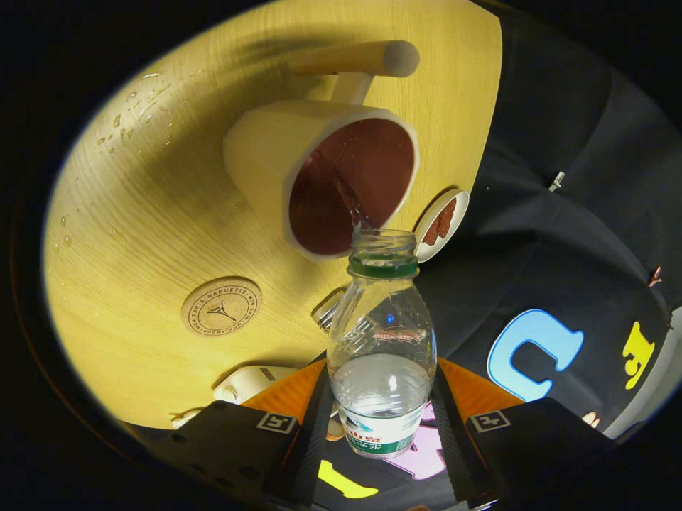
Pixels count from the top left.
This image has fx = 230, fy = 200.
1. Tell me how much more distant the surface at (x=526, y=240) is than the surface at (x=393, y=166). Answer in mm. No need to be exact. Return JSON.
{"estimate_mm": 501}
2. How far from the camera would you say the surface at (x=504, y=243) is, in mm? No need to be exact. Return JSON.
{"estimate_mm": 633}
3. Camera distance of the surface at (x=298, y=301), in mm? No need to be exact. Return JSON.
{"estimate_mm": 329}
4. is the camera less than 80 mm away from the surface at (x=388, y=165)
Return JSON.
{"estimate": false}
